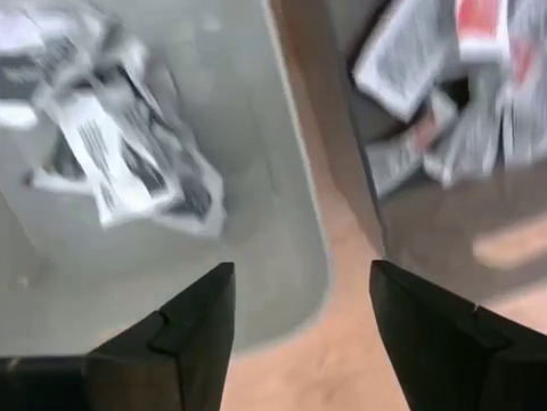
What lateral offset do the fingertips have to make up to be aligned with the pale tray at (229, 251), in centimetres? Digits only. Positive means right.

-3.0

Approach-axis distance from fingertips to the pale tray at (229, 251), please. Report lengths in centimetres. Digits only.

8.1

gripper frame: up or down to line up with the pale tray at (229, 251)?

down

